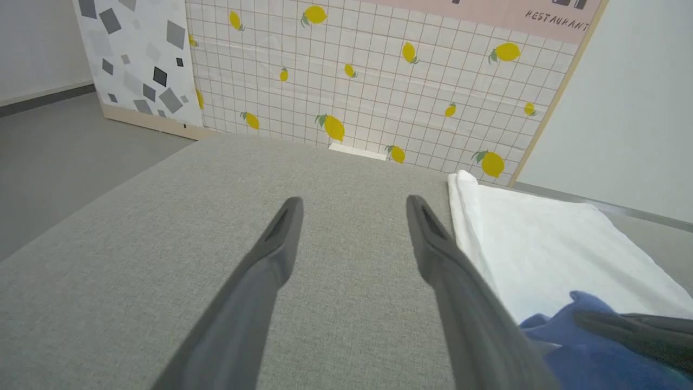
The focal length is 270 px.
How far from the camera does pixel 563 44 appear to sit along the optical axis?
72.5 cm

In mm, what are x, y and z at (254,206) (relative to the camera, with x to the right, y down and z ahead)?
(-116, 26, 335)

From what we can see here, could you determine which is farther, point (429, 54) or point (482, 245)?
point (429, 54)

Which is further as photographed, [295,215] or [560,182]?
[560,182]

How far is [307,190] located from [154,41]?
1.07 meters

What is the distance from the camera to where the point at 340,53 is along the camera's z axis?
870 millimetres

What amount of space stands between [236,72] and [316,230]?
0.91m

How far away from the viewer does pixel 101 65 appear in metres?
1.09

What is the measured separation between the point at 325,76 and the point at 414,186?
2.138 feet

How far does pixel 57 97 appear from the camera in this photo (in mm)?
1353

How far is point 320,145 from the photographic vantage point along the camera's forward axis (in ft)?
3.49

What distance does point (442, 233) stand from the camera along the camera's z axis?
0.09m

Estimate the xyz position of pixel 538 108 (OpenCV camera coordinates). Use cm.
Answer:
(60.9, -24.5, 82.1)

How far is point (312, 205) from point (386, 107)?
68.0 centimetres

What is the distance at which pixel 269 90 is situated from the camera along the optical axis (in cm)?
99.4

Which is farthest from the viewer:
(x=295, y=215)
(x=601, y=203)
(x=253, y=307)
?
(x=601, y=203)

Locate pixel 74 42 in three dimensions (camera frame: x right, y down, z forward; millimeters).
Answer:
(-1468, -773, 1342)

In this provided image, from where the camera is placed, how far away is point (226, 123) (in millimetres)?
1113

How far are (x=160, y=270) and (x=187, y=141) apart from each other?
1105mm

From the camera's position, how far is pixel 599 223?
40.5 centimetres

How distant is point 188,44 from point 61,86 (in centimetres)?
104.7

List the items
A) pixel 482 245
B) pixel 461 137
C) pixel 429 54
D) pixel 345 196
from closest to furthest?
pixel 482 245 < pixel 345 196 < pixel 429 54 < pixel 461 137
